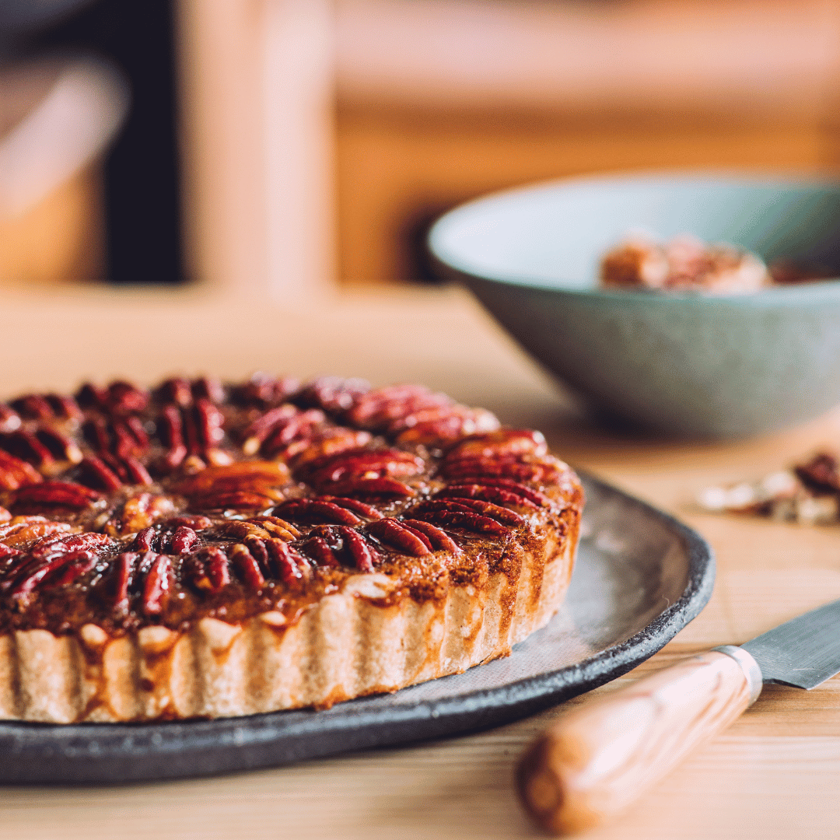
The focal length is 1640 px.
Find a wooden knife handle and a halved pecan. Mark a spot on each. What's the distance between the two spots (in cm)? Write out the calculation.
Wooden knife handle: at (631, 739), depth ≈ 38.3 cm
Halved pecan: at (363, 466), depth ≈ 49.7 cm
Gap in the image plane ≈ 9.0 cm
Depth gap = 49.7 - 38.3 = 11.4 cm
Total distance = √(gap in the image plane² + depth gap²) = √(9.0² + 11.4²) = 14.5 cm
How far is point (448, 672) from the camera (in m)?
0.444
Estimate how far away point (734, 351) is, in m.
0.599
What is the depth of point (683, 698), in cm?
39.8
